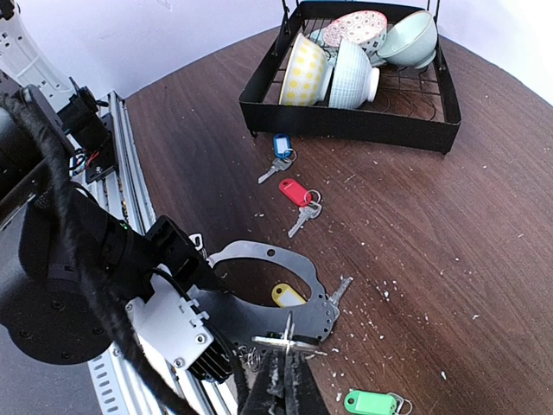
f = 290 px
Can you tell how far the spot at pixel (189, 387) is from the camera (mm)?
~253 mm
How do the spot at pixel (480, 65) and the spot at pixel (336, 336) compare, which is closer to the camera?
the spot at pixel (336, 336)
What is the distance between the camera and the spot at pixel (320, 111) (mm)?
~332 mm
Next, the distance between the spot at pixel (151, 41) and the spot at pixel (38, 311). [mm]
~684 mm
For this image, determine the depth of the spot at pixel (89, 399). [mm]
~244 mm
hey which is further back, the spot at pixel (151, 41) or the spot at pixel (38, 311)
the spot at pixel (151, 41)
